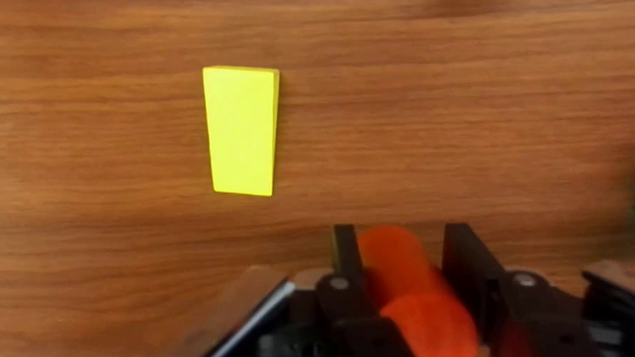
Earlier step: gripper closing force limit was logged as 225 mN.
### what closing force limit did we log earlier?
The logged closing force limit was 225 mN.

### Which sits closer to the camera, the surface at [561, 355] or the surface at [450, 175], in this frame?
The surface at [561, 355]

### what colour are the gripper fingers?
Black

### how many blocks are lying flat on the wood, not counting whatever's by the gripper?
There is one block lying on the wood.

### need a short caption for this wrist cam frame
Gripper near a block on a wooden surface

